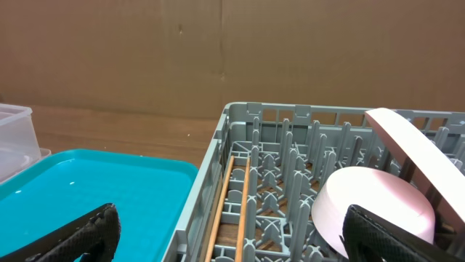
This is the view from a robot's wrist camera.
**Question:** From the fingertips, how far forward (along the gripper axis) is the grey dish rack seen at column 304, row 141? Report lengths in centimeters. Digits only.
**Answer:** 36.0

**Question:** Looking at the image, how far left or right of the fingertips is the grey dish rack? Report lengths in centimeters. Digits only. Count right as positive.
**Answer:** +14.9

